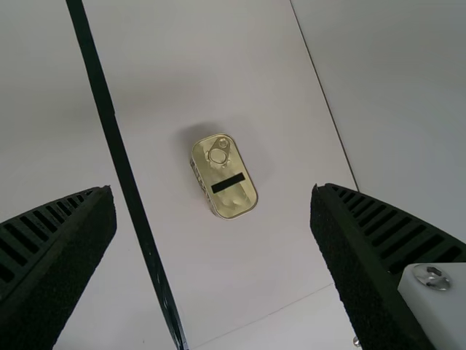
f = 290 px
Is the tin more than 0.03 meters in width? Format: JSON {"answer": true}
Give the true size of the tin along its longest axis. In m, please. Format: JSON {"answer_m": 0.101}
